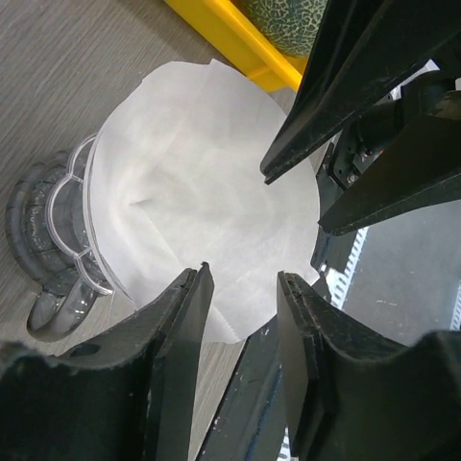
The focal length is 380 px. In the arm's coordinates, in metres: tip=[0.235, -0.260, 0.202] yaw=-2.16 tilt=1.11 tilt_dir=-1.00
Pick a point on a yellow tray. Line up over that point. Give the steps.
Yellow tray: pixel (216, 19)
Where the gripper would land: (217, 277)
Offset right in the picture ≈ 0.083 m
Offset up in the picture ≈ 0.220 m
Picture right, in the arm's axes = (cos(yaw), sin(yaw)) = (cos(-2.16), sin(-2.16)) = (-0.556, -0.831)
Picture up, in the arm's axes = (-sin(yaw), cos(yaw)) = (0.831, -0.556)
Move = offset right × picture right + offset up × picture up = 0.083 × (-0.556, -0.831) + 0.220 × (0.831, -0.556) = (0.137, -0.191) m
Target = tip + move = (0.235, -0.260) + (0.137, -0.191) = (0.372, -0.451) m
Length of the move = √(0.137² + (-0.191)²) = 0.235 m
Lined up already (within 0.02 m)? 0.235 ≥ 0.02, so no
